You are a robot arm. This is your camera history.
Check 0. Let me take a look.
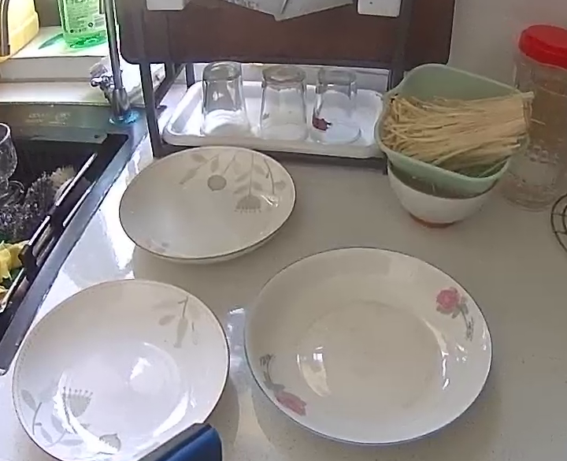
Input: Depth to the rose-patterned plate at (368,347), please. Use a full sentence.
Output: Along the camera's viewing axis, the rose-patterned plate at (368,347) is 50 cm out.
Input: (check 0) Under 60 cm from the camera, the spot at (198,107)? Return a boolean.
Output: False
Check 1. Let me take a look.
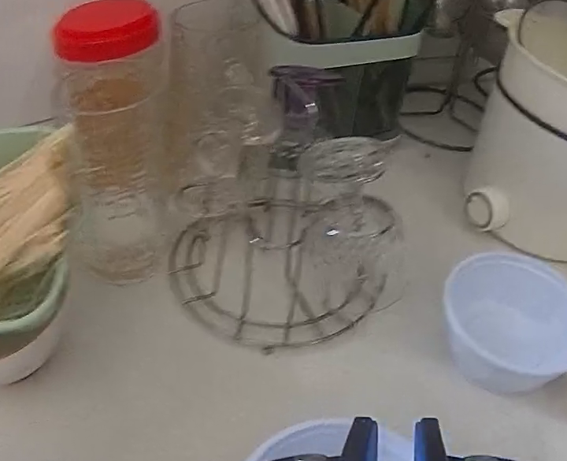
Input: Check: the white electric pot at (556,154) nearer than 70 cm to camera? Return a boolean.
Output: True
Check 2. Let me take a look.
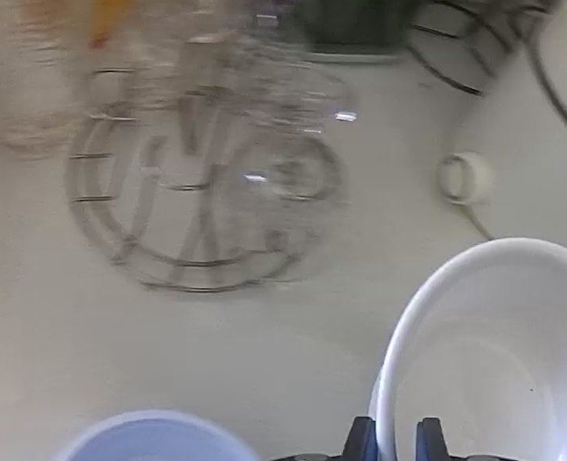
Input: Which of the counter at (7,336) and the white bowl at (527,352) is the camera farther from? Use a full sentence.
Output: Checking the counter at (7,336) against the white bowl at (527,352), the farther from the camera turns out to be the counter.
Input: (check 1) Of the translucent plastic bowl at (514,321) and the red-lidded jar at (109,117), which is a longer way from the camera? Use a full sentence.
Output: Between the translucent plastic bowl at (514,321) and the red-lidded jar at (109,117), the more distant from the lens is the translucent plastic bowl.
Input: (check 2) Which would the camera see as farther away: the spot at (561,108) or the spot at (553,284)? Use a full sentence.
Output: As for the spot at (561,108) and the spot at (553,284), the farther away is the spot at (561,108).
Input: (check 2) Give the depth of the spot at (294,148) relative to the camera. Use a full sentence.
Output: The distance between the camera and the spot at (294,148) comes out to 31 cm.
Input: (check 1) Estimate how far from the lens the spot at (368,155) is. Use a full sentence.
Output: The scene depth at the spot at (368,155) is 39 cm.
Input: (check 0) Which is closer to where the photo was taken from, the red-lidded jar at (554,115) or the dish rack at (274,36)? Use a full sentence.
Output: Looking at the red-lidded jar at (554,115) and the dish rack at (274,36), the camera sits closer to the red-lidded jar.
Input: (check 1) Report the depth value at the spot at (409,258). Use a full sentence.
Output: The depth of the spot at (409,258) is 51 cm.
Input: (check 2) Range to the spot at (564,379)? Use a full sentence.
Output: In camera coordinates, the spot at (564,379) has a depth of 19 cm.
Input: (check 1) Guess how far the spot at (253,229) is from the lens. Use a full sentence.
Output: The spot at (253,229) lies at roughly 51 cm from the camera.
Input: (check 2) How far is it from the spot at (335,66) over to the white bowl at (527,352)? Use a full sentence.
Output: The actual distance between the spot at (335,66) and the white bowl at (527,352) is close to 36 cm.
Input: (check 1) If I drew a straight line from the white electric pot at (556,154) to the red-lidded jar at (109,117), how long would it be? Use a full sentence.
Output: The Euclidean distance from the white electric pot at (556,154) to the red-lidded jar at (109,117) measures 34 cm.
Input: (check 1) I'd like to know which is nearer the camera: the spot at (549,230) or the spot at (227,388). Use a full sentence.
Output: In the depth comparison of the spot at (549,230) and the spot at (227,388), the closer one is the spot at (227,388).
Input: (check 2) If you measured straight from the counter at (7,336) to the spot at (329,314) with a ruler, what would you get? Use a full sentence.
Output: The counter at (7,336) and the spot at (329,314) sit about 20 cm from each other.
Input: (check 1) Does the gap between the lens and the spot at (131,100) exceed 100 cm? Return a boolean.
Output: False
